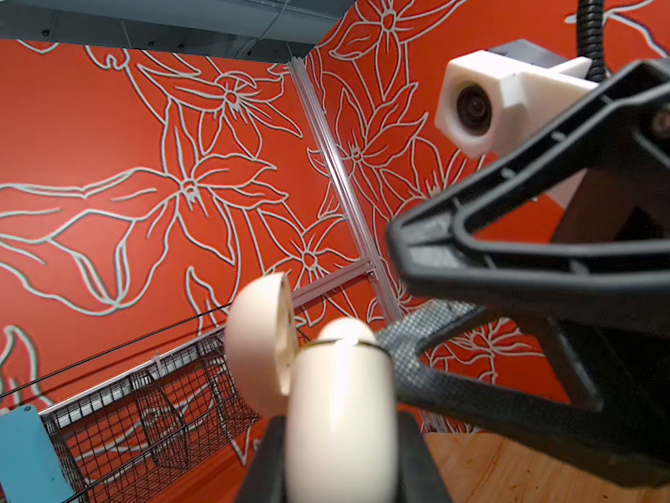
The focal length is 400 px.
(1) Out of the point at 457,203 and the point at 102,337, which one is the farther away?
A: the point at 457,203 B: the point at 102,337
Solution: B
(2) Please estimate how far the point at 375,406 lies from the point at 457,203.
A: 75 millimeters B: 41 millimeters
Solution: B
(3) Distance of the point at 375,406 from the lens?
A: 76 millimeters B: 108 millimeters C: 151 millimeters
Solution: A
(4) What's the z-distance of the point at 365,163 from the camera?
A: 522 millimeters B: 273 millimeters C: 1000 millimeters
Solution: C
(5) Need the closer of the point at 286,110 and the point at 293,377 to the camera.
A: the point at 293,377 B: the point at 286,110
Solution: A
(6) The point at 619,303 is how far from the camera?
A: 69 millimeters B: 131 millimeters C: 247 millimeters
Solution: A
